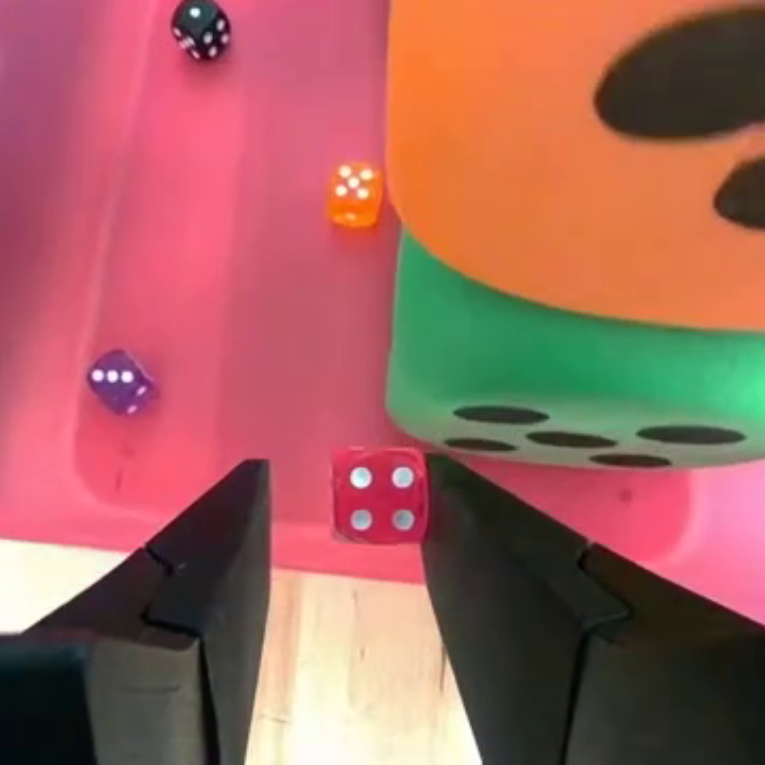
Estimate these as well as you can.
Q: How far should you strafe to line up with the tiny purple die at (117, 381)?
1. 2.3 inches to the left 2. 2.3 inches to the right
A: 1
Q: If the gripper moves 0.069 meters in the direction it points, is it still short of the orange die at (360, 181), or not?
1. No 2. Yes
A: 2
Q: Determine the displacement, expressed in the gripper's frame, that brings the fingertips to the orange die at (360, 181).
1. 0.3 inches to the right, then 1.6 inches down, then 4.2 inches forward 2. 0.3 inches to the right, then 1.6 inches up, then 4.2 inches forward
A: 2
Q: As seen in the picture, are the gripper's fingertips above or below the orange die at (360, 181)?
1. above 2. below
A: 2
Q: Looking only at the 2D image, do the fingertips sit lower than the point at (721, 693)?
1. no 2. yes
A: 1
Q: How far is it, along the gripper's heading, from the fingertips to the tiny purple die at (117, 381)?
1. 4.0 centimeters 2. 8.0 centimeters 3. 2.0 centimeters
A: 2
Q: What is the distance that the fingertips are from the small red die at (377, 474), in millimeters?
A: 7 millimeters.
